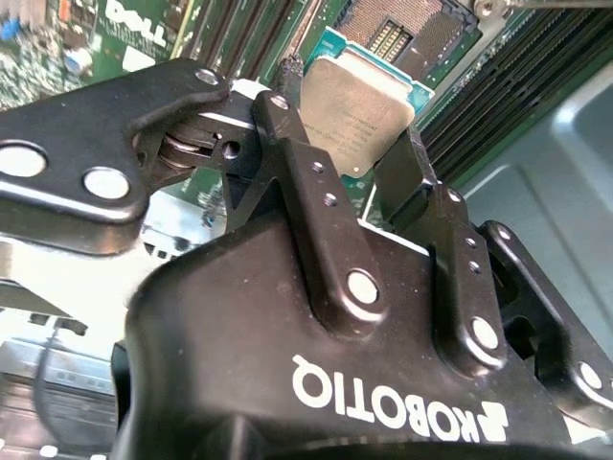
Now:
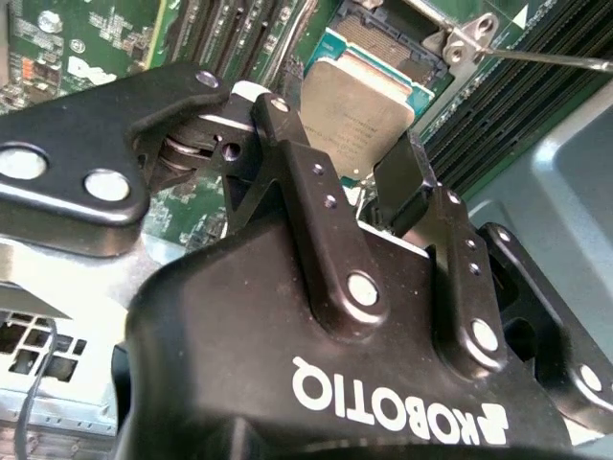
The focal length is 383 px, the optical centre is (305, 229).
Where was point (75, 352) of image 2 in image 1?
hidden
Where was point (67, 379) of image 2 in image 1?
[82, 333]
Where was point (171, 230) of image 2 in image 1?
[190, 189]
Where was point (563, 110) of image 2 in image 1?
[586, 72]
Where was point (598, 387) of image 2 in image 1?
on the gripper
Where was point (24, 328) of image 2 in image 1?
hidden
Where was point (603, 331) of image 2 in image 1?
out of view
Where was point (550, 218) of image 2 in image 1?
[570, 176]
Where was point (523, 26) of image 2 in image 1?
out of view
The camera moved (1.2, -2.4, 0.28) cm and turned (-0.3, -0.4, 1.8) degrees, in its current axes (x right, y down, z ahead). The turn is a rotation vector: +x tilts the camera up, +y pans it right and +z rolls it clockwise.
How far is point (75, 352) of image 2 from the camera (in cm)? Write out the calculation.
Same point in image 1: hidden, so can't triangulate
Depth ≈ 23.2 cm
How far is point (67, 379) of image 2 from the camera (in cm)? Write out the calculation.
Same point in image 1: (82, 333)
Lens distortion: small
With the camera's turn undone = (82, 333) rotated by (0.3, 0.4, -1.8) degrees = (89, 337)
Shift in y = 337 − 379 = -42 px
Pixels from centre = 337 − 229 = 108 px
Depth = (focal length × move down − pixels from centre × move ahead) ÷ shift = (383 × (-2.4) − 108 × 0.28) ÷ (-42) = (-919.2 − 30.24) ÷ (-42) = -949.44 ÷ (-42) = 22.6 cm
